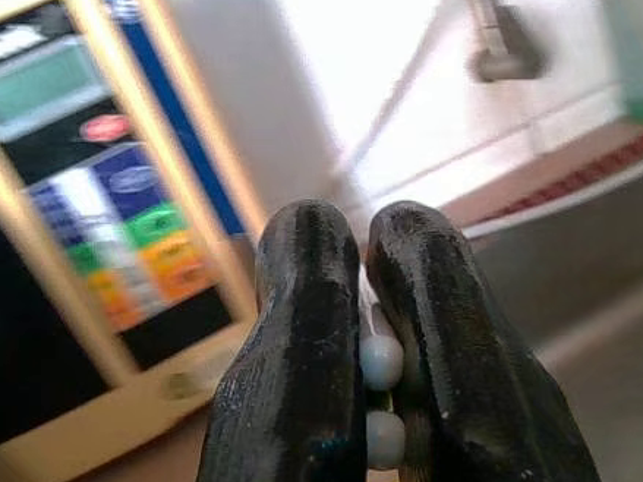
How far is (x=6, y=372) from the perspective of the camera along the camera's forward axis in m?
0.353

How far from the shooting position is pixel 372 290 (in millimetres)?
91

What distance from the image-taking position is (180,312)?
14.63 inches

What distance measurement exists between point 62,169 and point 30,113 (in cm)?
3.4

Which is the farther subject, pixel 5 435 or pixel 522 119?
pixel 522 119

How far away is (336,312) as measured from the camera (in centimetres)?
6.9

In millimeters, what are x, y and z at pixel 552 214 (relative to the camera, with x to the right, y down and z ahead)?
(202, -23, 513)

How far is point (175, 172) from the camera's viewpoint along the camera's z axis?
1.144 feet

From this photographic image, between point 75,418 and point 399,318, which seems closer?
point 399,318

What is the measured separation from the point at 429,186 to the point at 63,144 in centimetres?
35.6

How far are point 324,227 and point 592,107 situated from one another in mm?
604

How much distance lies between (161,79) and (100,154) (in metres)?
0.055

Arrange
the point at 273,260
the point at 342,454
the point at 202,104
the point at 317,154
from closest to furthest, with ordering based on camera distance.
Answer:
the point at 342,454 < the point at 273,260 < the point at 202,104 < the point at 317,154

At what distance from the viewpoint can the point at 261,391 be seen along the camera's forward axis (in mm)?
61

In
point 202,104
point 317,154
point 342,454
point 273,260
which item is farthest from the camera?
point 317,154

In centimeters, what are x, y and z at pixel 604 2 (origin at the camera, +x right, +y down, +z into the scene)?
(26.4, -22.3, 53.8)

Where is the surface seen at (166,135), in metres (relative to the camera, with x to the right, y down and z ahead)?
(-0.090, -0.062, 0.343)

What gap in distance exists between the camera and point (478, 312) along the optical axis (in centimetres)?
6.9

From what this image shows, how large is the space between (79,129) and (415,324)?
30.4cm

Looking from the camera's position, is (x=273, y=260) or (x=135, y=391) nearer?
(x=273, y=260)

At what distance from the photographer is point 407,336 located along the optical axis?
0.239 ft

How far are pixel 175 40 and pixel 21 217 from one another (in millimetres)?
132

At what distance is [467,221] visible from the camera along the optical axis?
1.768ft
